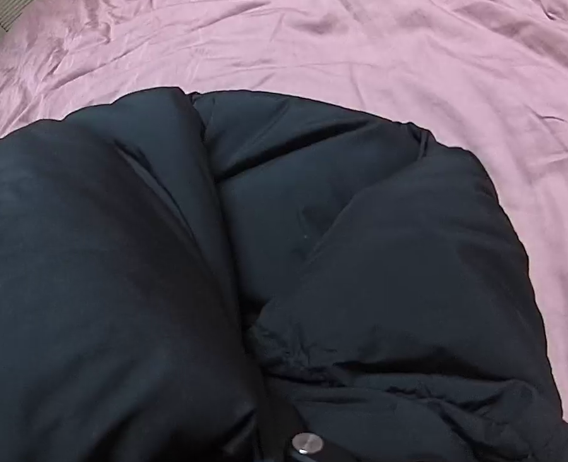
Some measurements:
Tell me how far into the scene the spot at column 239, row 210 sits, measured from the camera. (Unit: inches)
6.3 in or so.
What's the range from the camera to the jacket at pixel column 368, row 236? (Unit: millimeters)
That's 124 mm.
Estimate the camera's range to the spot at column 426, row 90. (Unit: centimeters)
Roughly 23.0 cm from the viewpoint.
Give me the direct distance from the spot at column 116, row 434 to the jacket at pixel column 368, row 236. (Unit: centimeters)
About 9.2 cm.
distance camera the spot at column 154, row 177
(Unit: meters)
0.142 m, roughly.
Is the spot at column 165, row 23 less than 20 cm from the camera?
No
